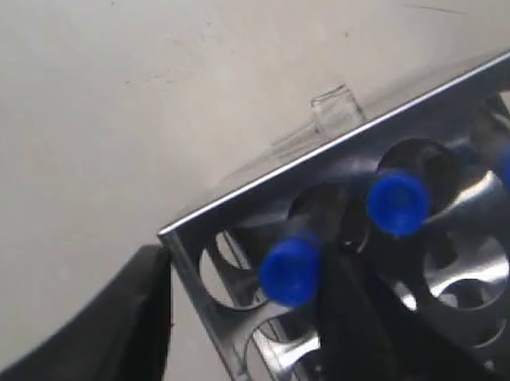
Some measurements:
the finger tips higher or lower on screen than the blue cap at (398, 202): Lower.
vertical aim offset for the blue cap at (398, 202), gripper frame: Up: 19 millimetres.
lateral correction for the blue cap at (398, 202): Right: 30 millimetres.
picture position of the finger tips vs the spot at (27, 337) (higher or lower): Higher.
